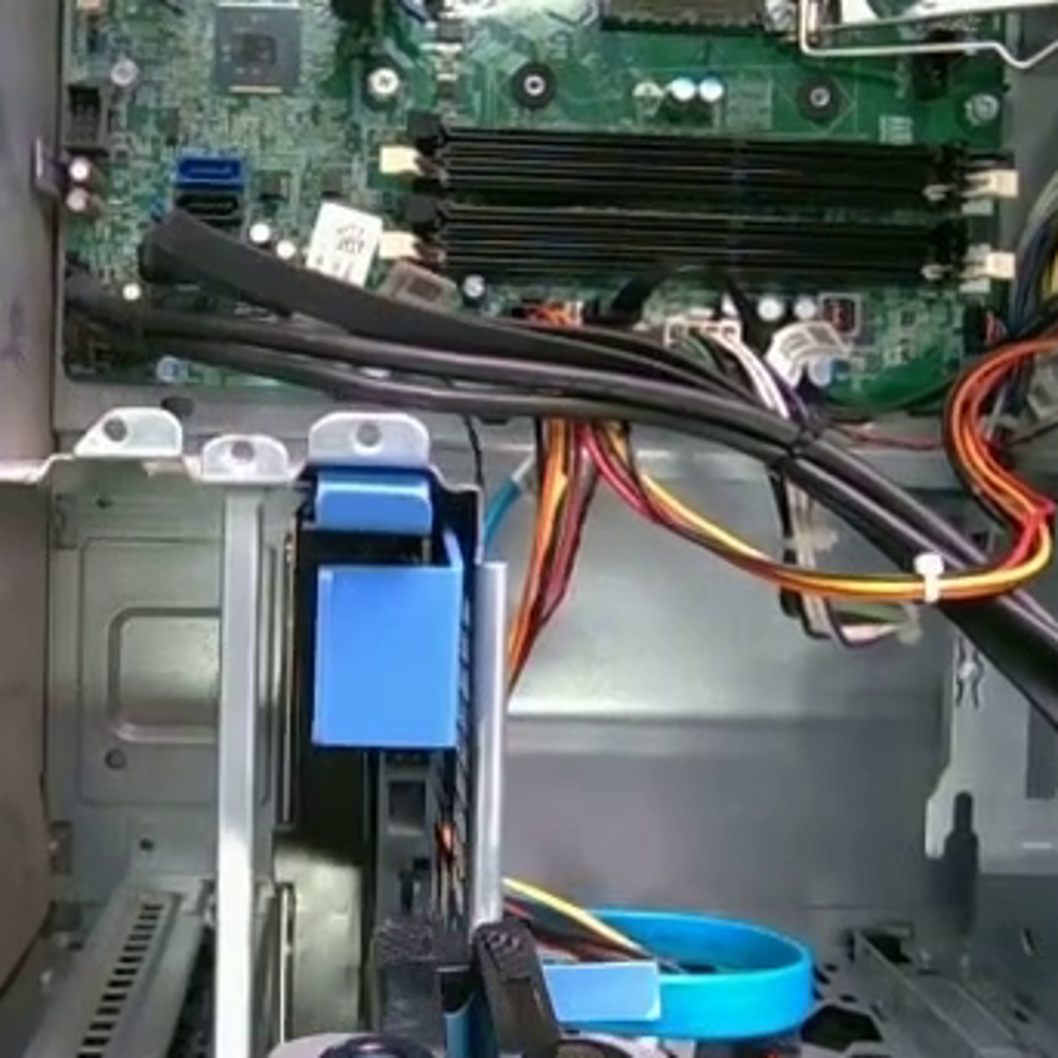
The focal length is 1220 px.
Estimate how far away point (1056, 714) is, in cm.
23.1
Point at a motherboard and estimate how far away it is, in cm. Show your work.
Position in the image: (427, 10)
Endpoints: (64, 40), (1002, 70)
Span in pixels = √((1002 - 64)² + (70 - 40)²) = 938 px
Actual span ≈ 24.3 cm
Distance = focal length · actual span / span in pixels = 1220 · 24.3 / 938 = 31.6 cm
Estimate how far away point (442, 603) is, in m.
0.176
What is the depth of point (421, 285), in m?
0.253
